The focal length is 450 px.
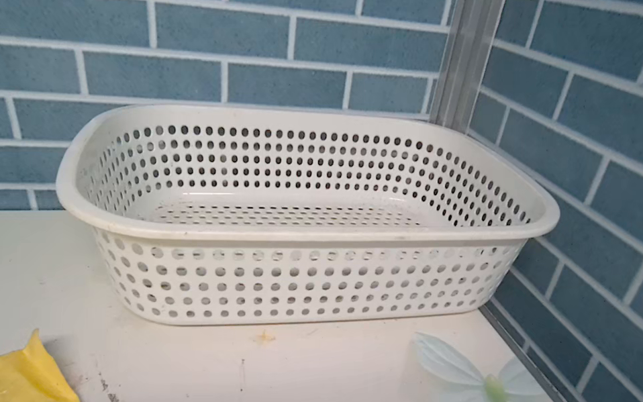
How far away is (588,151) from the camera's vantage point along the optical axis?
37.3 centimetres

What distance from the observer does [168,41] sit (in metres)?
0.429

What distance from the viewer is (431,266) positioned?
0.319 m

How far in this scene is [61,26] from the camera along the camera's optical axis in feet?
1.324

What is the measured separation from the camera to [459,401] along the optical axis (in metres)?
0.286

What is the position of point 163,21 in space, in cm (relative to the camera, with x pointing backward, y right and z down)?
(-42.1, -14.1, -14.4)

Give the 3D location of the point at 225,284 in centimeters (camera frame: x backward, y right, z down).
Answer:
(-28.6, -6.2, 5.2)

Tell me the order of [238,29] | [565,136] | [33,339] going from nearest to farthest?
[33,339] → [565,136] → [238,29]

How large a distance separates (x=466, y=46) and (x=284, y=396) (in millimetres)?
375

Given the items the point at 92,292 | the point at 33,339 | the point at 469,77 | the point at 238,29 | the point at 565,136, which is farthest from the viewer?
the point at 469,77

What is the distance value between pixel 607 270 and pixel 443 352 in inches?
5.47

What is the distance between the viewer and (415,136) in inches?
19.74

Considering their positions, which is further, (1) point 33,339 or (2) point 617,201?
(2) point 617,201

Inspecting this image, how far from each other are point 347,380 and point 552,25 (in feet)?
1.082

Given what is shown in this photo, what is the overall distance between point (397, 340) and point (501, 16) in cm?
31.2

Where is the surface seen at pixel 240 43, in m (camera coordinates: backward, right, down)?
(-0.446, -0.077, -0.133)

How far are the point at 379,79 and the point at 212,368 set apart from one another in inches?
13.15

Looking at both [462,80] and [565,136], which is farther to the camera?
[462,80]

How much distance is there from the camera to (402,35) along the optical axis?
48.7 centimetres

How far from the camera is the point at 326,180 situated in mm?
499

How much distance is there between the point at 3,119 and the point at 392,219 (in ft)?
1.267

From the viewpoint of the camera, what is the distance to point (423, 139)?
50.0 cm

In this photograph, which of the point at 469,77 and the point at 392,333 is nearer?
the point at 392,333
